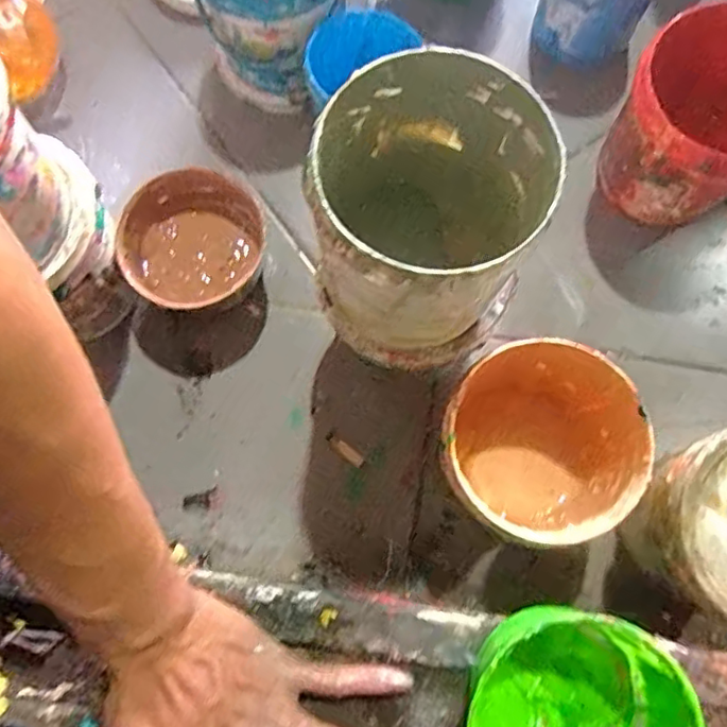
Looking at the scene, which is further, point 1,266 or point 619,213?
point 619,213

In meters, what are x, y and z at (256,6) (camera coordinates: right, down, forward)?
(-0.078, -0.259, 0.458)

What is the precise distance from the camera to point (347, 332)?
0.401 metres

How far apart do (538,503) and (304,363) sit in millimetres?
216

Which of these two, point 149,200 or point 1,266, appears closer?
point 1,266

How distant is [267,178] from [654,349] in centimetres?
36.5

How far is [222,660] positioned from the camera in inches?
13.46

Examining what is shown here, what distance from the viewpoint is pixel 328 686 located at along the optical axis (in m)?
0.353

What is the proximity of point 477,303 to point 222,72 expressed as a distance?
0.358 meters

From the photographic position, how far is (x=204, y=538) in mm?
496

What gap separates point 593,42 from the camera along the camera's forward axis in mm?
554

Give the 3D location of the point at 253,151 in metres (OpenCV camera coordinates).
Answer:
(-0.100, -0.193, 0.574)

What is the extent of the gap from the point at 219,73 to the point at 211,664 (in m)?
0.496

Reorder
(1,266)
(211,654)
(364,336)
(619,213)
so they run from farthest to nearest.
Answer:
(619,213) → (364,336) → (211,654) → (1,266)

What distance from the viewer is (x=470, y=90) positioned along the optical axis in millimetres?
317

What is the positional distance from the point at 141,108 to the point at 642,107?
432mm

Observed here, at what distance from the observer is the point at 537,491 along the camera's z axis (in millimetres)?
478

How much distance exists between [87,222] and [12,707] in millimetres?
296

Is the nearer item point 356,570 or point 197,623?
point 197,623

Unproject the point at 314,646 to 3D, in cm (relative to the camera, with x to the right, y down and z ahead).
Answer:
(-2.8, 16.4, 36.6)

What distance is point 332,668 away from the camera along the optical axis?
358 mm

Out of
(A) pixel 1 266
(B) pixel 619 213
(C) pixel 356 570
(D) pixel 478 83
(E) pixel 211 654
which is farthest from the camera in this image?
(B) pixel 619 213

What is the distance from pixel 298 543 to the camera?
49.7cm
